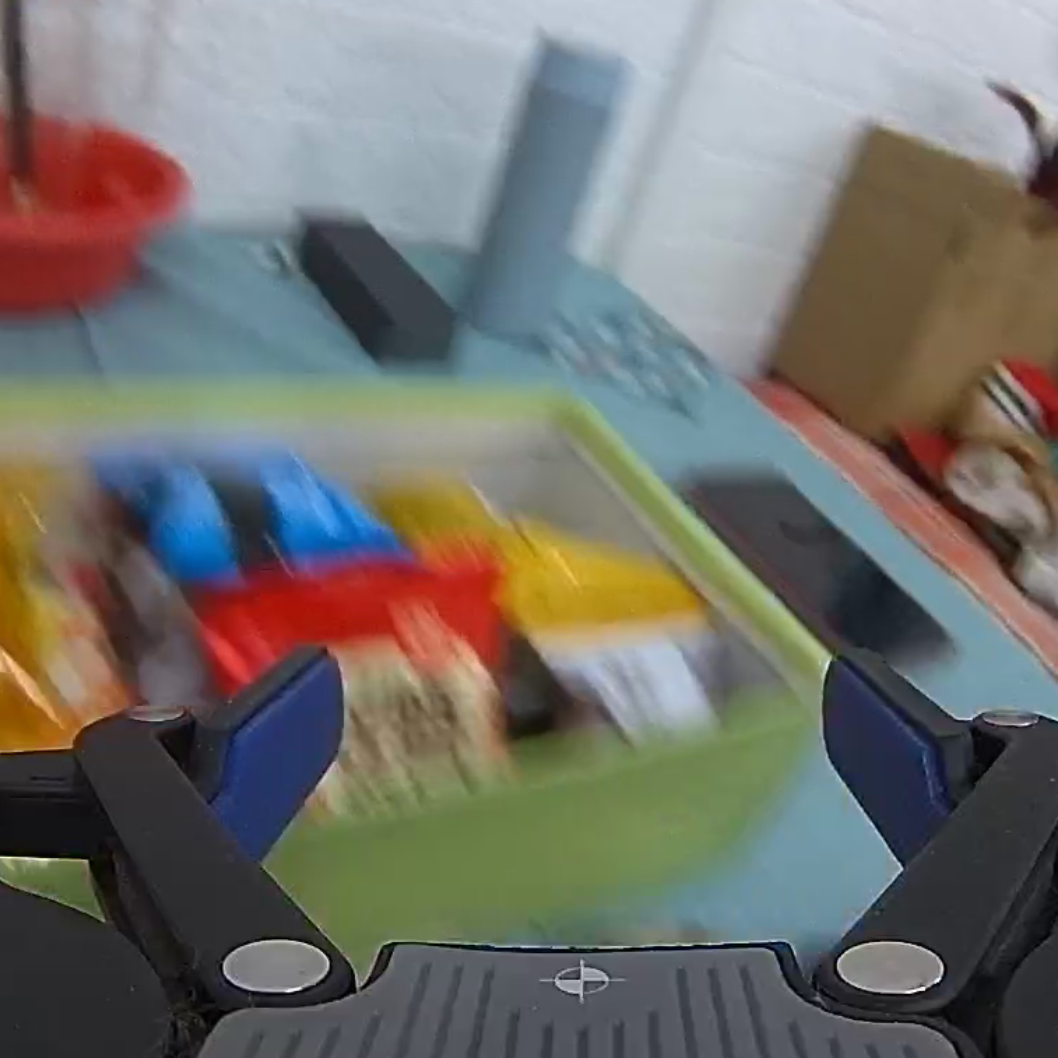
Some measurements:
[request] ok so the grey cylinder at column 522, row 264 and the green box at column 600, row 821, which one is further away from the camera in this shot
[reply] The grey cylinder
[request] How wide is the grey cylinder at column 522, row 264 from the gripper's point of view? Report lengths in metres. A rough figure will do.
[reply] 0.05 m
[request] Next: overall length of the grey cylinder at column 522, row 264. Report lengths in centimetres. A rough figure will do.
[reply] 18 cm
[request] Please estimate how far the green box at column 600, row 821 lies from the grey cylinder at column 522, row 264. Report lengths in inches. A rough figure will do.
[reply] 17 in
